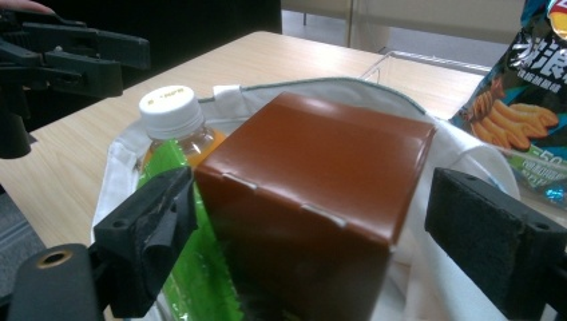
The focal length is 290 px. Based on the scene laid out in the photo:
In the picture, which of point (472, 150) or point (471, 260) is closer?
point (471, 260)

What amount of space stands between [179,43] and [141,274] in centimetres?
153.7

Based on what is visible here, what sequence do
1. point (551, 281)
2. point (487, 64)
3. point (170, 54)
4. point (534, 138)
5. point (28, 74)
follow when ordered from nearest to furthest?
point (551, 281), point (28, 74), point (534, 138), point (170, 54), point (487, 64)

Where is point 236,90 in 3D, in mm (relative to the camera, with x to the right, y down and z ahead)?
(-37, -56, 229)

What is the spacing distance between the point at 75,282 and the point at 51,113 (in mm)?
1337

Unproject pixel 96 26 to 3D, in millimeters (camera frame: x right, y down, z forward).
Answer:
(-707, -514, 1096)

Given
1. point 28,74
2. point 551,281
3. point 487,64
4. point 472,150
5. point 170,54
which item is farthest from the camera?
point 487,64

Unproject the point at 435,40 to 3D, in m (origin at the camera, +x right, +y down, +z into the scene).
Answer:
(1.132, -0.899, 2.153)

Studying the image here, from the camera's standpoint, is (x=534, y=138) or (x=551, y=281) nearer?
(x=551, y=281)

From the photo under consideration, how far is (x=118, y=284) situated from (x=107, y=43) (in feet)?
0.75

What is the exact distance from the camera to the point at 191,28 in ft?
4.65

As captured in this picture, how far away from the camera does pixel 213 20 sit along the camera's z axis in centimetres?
148.6

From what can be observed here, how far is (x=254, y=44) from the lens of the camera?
66.1cm

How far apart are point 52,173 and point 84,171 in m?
0.04

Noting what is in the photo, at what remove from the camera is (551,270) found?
0.199 feet

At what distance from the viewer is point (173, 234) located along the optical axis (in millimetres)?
74

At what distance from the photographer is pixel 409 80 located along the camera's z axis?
1.606 feet

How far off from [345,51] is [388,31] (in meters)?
1.68

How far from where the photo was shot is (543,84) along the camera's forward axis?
9.63 inches

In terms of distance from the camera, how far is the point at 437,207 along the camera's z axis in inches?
3.52

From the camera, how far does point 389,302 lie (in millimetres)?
222

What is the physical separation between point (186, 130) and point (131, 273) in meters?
0.10

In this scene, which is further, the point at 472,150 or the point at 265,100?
the point at 265,100
